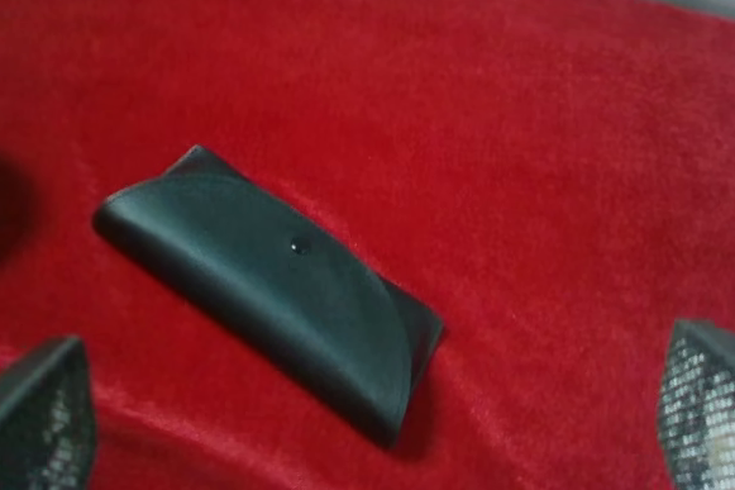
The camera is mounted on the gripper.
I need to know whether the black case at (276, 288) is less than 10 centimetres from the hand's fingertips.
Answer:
No.
